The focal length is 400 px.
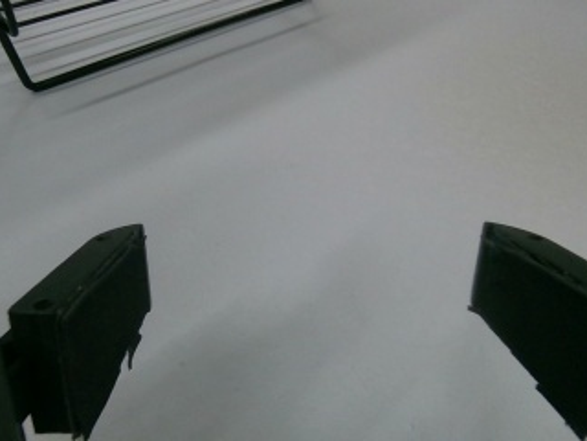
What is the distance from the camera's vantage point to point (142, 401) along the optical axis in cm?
11.5

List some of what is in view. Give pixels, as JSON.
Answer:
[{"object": "wire rack", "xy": [107, 45]}]

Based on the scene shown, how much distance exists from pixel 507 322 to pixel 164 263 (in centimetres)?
10.9

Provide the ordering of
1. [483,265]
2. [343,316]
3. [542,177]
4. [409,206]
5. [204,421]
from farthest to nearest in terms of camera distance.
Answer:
[542,177], [409,206], [343,316], [204,421], [483,265]

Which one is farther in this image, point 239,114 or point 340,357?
point 239,114

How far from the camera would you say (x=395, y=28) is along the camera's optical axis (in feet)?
0.89

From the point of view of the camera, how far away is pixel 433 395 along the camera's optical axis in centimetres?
12.7

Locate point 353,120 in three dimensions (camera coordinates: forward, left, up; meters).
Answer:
(0.206, -0.030, 0.051)

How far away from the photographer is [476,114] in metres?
0.22

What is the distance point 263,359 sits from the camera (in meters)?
0.13

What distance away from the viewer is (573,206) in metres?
0.19

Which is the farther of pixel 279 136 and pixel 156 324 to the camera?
pixel 279 136

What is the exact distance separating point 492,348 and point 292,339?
0.07 metres

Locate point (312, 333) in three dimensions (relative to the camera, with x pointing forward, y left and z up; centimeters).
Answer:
(13.5, -0.6, -3.8)

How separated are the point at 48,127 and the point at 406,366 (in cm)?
18.3

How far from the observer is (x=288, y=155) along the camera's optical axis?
0.19 meters

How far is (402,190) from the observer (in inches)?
7.09

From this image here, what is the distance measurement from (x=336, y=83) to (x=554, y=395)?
0.19 m
